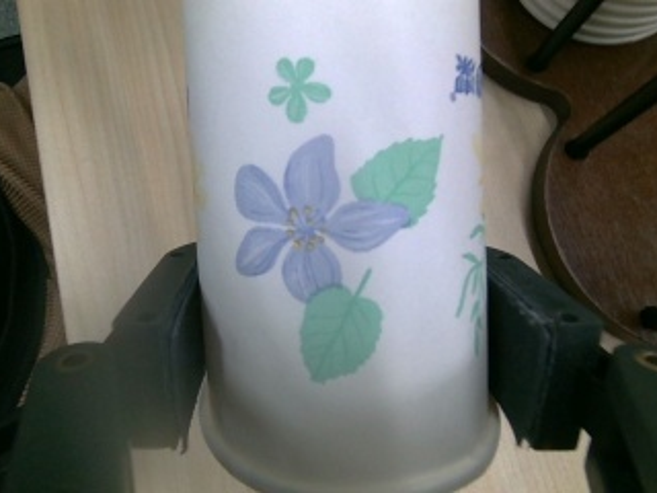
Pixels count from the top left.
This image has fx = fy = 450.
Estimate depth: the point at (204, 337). roughly 0.075m
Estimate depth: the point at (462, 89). roughly 0.063m
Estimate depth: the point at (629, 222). roughly 0.166m
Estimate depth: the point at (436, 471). roughly 0.063m
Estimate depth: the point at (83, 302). roughly 0.164m
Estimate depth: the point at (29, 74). roughly 0.184m
